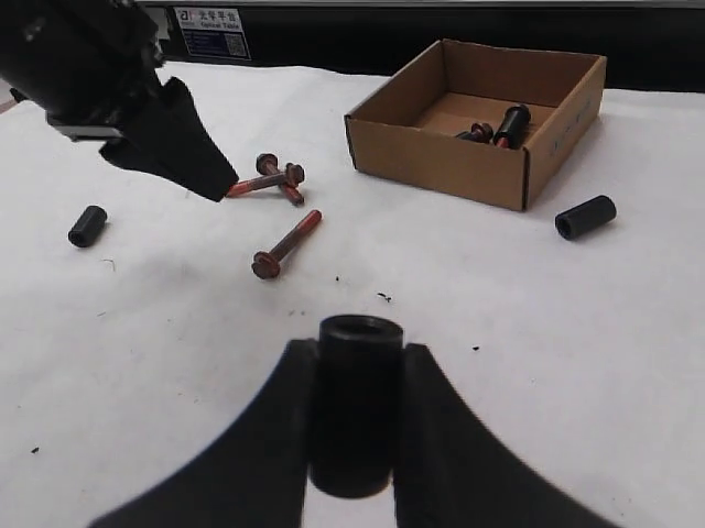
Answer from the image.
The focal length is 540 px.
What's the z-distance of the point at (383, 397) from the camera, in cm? Measured from the camera, the point at (383, 397) is 10.7cm away.
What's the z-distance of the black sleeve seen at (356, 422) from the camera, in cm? Measured from the camera, the black sleeve seen at (356, 422) is 10.6cm away.
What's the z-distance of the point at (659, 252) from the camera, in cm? Measured from the camera, the point at (659, 252) is 32.4cm away.
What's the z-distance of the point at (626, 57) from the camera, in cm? Measured from the camera, the point at (626, 57) is 50.6cm away.
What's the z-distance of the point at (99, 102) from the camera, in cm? Measured from the camera, the point at (99, 102) is 25.4cm away.
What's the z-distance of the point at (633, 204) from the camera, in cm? Measured from the camera, the point at (633, 204) is 36.0cm away.
